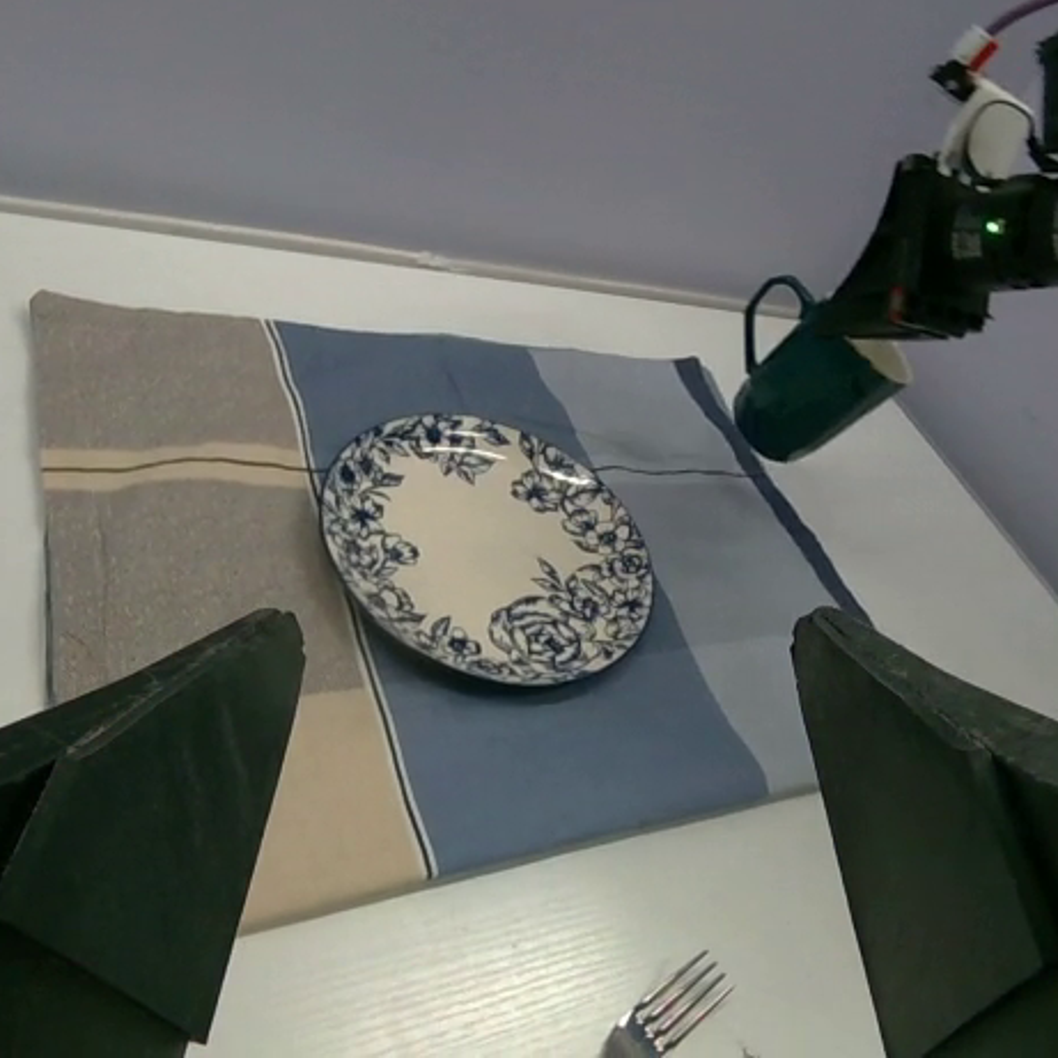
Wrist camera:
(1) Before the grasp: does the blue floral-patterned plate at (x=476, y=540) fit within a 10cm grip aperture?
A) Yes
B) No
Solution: B
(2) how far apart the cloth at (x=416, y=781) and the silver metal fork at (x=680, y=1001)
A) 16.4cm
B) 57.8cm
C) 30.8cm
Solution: A
